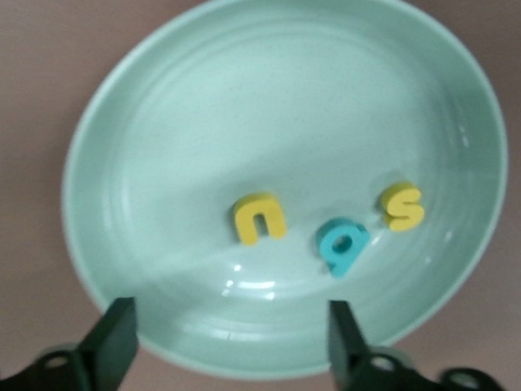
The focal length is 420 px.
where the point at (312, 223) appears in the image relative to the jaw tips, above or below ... above
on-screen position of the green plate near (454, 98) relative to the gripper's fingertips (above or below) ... above
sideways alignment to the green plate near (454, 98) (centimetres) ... 9.7 to the right
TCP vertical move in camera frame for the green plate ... up
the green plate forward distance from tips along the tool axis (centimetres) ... 3.2
